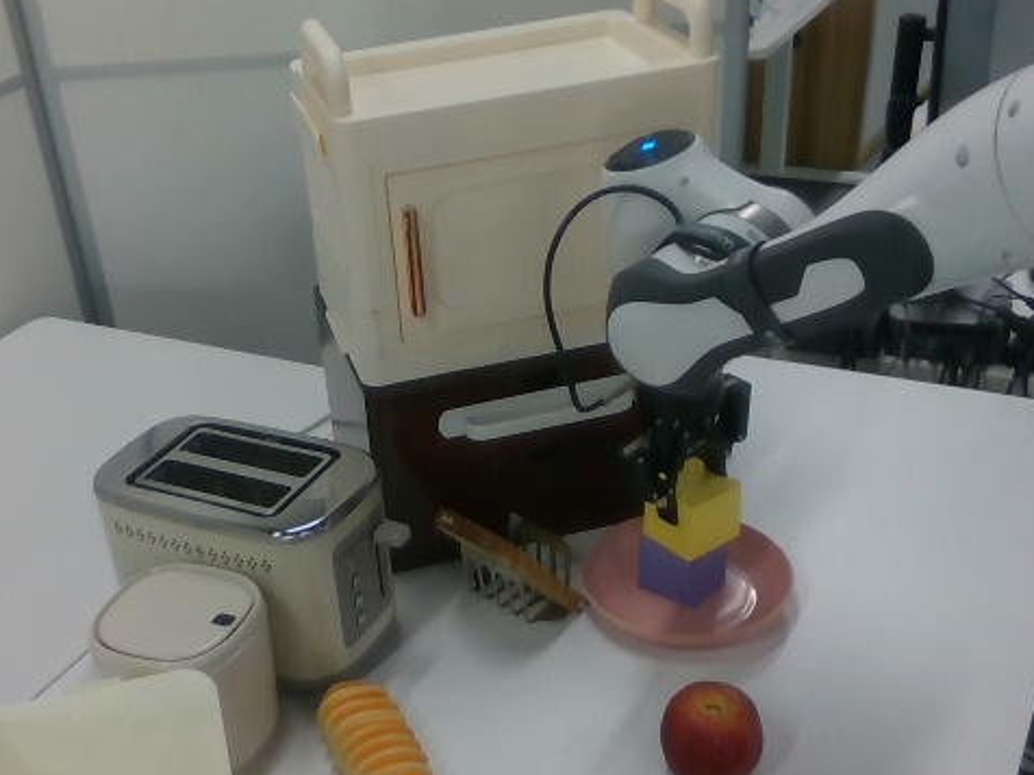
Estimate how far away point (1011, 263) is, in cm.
75.5
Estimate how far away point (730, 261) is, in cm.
85.4
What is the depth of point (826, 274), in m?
0.795
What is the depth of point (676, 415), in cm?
110.1
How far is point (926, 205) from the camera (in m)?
0.751
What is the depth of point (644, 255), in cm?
100.1
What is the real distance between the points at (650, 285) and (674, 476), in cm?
29.2
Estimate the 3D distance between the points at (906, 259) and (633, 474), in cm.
41.0
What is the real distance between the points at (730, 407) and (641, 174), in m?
0.287
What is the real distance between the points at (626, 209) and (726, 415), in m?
0.280
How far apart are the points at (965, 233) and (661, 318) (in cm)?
20.9
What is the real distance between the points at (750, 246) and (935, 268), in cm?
17.4
